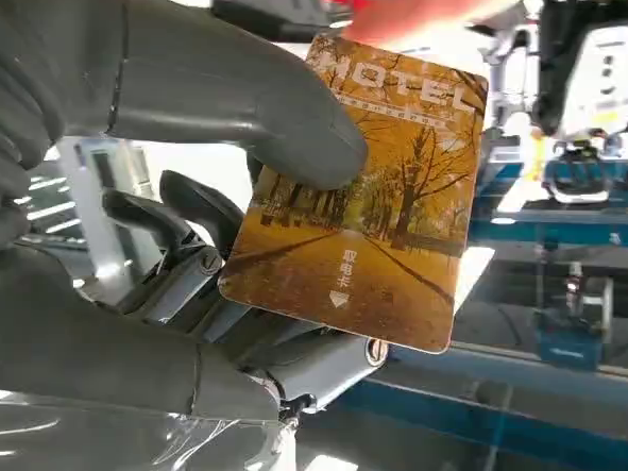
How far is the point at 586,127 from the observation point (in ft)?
5.351

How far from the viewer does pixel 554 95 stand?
1.649 metres

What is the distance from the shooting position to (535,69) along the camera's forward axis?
1.683 meters

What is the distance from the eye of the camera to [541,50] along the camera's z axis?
1.653 meters

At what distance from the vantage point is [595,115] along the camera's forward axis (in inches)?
63.47

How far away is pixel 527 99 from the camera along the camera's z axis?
170.3cm

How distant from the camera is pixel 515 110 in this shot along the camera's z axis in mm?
1686

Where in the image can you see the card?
(368, 194)

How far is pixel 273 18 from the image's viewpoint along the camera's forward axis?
1.138 meters

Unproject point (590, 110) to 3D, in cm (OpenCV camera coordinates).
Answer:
(100.7, -45.8, 160.7)
